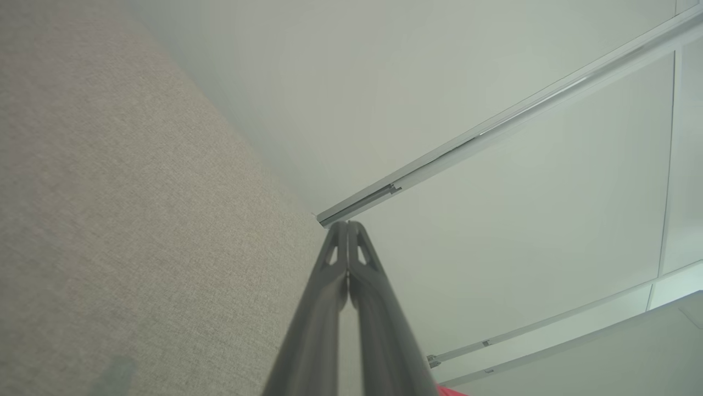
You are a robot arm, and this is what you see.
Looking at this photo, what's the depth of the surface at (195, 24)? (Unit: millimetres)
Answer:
531 mm
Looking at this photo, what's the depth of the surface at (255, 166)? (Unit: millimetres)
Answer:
383 mm
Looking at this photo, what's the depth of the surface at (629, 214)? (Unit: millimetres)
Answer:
906 mm
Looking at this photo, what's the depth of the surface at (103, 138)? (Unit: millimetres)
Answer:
190 mm
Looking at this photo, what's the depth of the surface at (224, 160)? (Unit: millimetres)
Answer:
317 mm
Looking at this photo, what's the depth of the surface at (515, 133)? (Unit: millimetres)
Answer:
726 mm
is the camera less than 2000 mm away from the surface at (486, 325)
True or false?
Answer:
true
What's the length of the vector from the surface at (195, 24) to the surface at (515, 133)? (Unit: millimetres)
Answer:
809 mm
